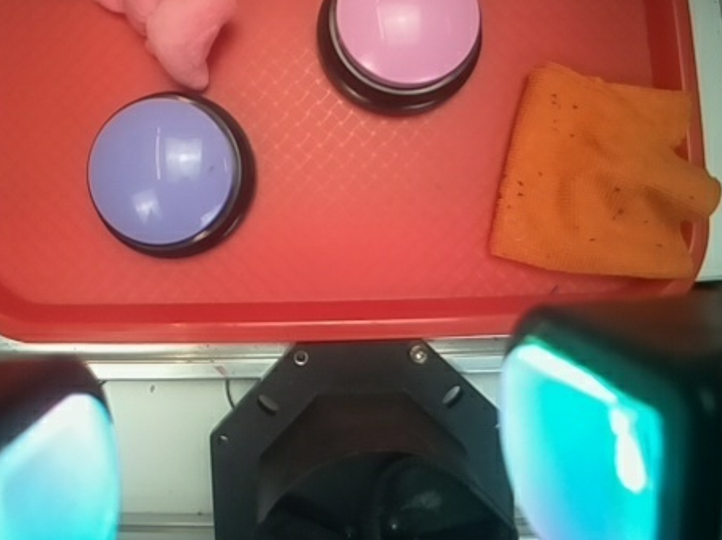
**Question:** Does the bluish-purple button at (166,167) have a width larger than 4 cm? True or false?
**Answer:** true

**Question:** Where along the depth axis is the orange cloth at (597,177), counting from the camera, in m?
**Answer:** 0.274 m

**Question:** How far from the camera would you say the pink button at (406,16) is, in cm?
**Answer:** 26.1 cm

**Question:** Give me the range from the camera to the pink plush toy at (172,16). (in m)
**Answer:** 0.257 m

